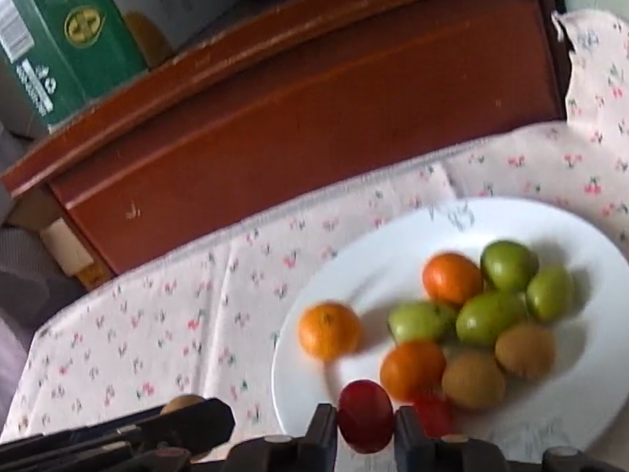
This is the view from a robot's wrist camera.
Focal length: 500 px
Rebuilding this photo as paper cutout layers, should the green fruit at (x=509, y=264) be placed in front of the small red tomato at (x=367, y=421)? Format: JSON
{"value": "no"}

Suppose a depth-based mist overlay is applied to the picture. Which of the small red tomato at (x=367, y=421) or the green fruit at (x=509, y=264) would be hidden more by the mist? Format: JSON
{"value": "the green fruit"}

Moving your eyes upward from the bottom of the picture, which do you hit first: the green fruit at (x=509, y=264) or the small red tomato at (x=367, y=421)? Format: JSON
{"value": "the small red tomato"}

If the small red tomato at (x=367, y=421) were pushed straight away from the green fruit at (x=509, y=264), which way would it move from the camera's view, left or right? Format: JSON
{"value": "left"}

If a pointer moved straight across the picture from right to left, would it pass the green fruit at (x=509, y=264) before the small red tomato at (x=367, y=421)? Format: JSON
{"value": "yes"}

